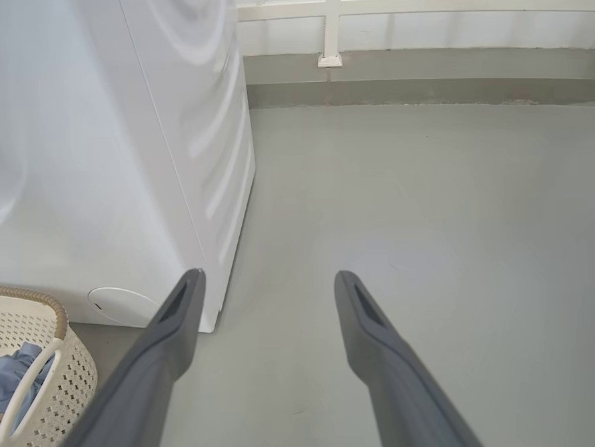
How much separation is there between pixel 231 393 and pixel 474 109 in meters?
0.91

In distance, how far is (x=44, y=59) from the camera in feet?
0.61

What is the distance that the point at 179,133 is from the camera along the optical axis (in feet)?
1.03

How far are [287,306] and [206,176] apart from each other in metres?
0.23

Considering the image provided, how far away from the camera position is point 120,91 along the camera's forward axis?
0.708 ft

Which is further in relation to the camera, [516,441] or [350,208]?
[350,208]

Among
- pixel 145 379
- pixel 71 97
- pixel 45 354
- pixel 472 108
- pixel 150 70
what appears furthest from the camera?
pixel 472 108

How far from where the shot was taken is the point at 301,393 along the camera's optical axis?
400 mm

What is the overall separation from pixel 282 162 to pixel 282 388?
1.639ft

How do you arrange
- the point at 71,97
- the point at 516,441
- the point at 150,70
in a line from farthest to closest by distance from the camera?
1. the point at 516,441
2. the point at 150,70
3. the point at 71,97

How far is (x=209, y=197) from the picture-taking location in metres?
0.41

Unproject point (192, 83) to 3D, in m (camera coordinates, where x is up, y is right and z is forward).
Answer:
(0.151, -0.112, 0.342)

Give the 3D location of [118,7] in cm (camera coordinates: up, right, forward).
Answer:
(14.9, -12.2, 20.7)

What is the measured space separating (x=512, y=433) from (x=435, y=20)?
1038mm

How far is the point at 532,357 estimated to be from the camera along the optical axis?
430 mm

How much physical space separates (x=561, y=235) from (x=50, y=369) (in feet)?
2.49

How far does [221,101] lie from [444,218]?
437 millimetres

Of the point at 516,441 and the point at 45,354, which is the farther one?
the point at 516,441

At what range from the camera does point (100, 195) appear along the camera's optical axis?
0.862 ft

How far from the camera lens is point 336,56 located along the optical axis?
953 mm

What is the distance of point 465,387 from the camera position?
1.328 ft

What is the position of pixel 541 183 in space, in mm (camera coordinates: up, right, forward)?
(78, 477, 677)
